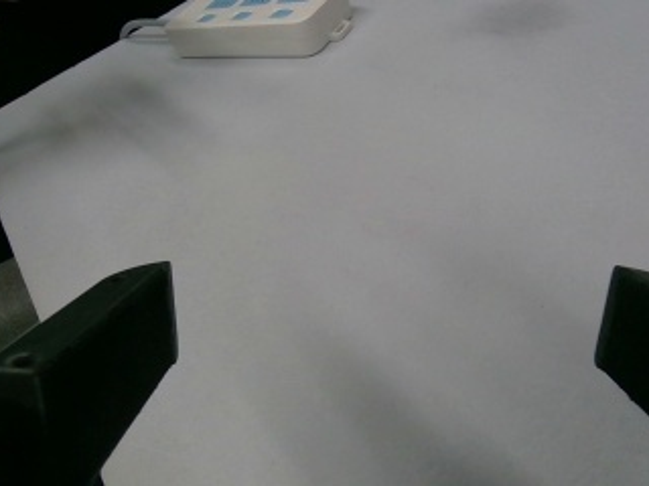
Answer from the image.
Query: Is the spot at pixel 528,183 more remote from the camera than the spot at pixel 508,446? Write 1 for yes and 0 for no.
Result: 1
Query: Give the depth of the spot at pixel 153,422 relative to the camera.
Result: Around 185 mm.
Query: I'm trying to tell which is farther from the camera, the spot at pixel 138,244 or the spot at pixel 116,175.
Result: That's the spot at pixel 116,175.
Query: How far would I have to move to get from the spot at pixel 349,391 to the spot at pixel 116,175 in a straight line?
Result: 246 mm
